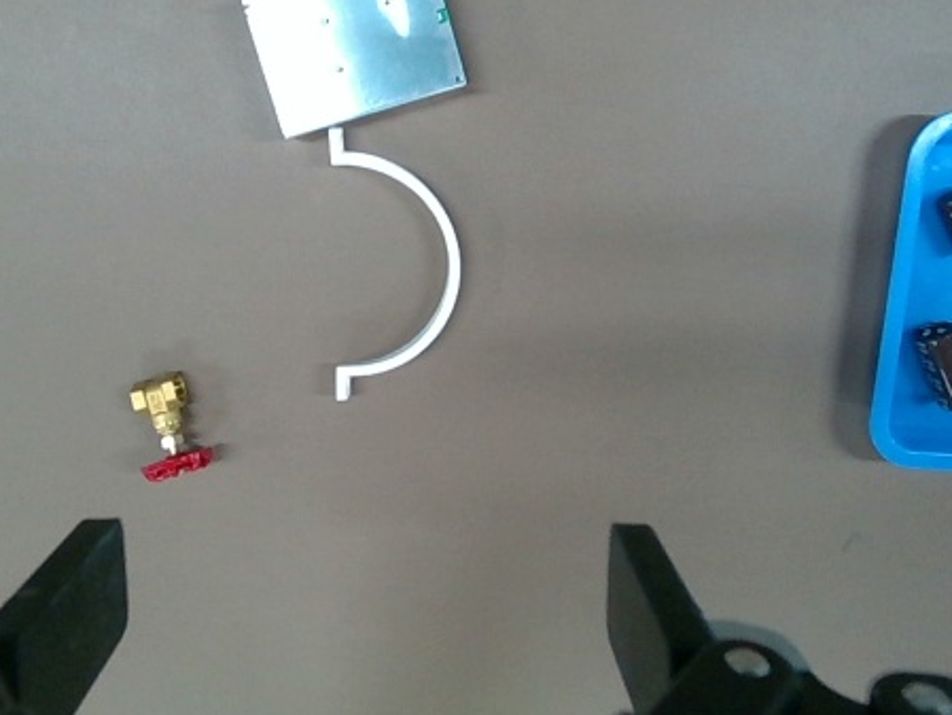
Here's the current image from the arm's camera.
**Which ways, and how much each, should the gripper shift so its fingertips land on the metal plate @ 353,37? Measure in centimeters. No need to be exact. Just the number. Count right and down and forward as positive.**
-3, -18, 41

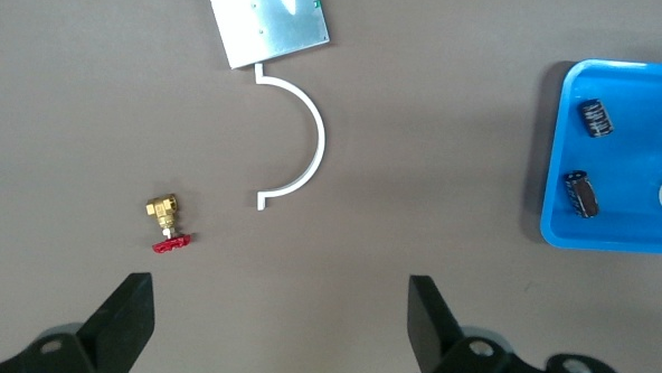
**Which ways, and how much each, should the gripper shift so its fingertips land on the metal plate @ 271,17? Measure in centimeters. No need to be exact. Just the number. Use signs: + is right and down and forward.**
-4, -17, 39

